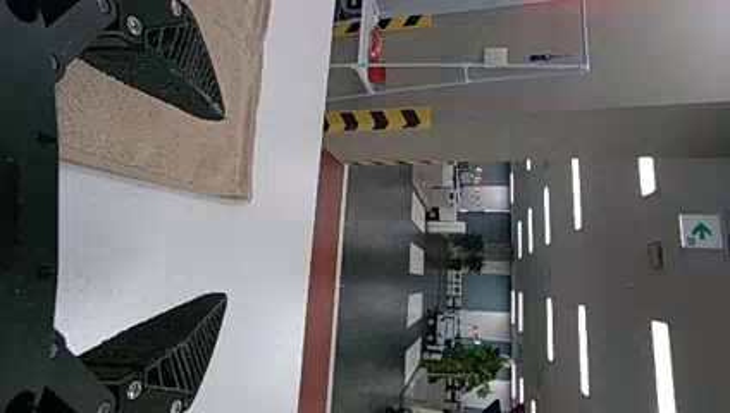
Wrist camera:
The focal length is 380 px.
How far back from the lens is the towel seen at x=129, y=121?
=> ~253 mm
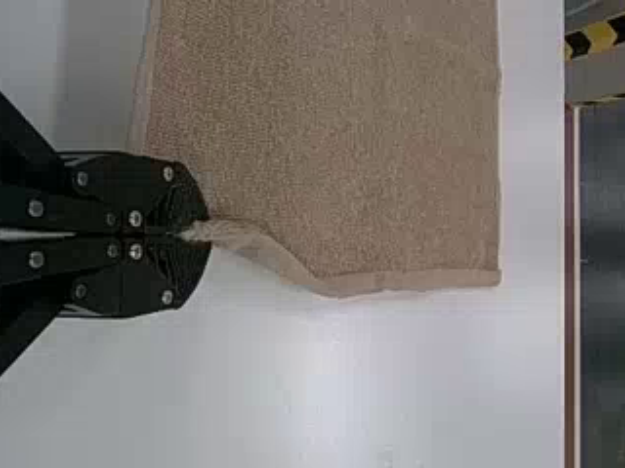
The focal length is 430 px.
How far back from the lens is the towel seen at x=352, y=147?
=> ~279 mm
